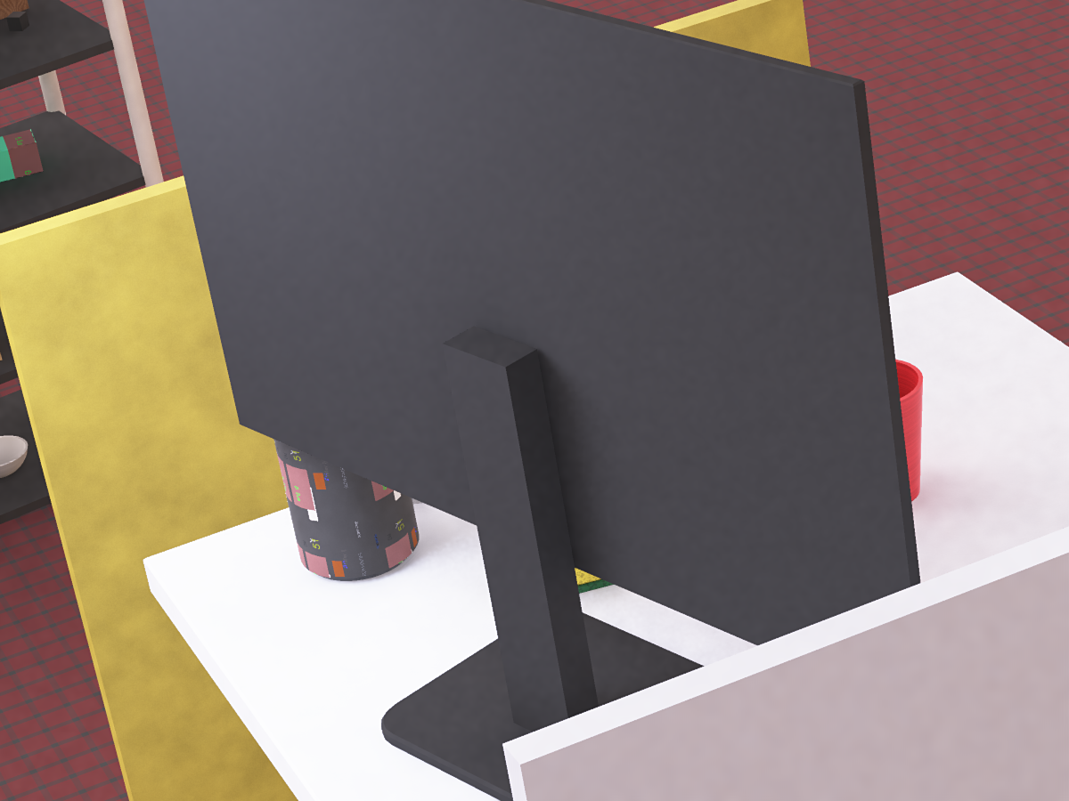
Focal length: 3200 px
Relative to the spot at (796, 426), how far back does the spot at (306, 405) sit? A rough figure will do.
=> 0.4 meters
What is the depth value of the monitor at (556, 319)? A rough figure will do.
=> 1.8 meters
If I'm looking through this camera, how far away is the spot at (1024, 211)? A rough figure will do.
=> 4.1 meters
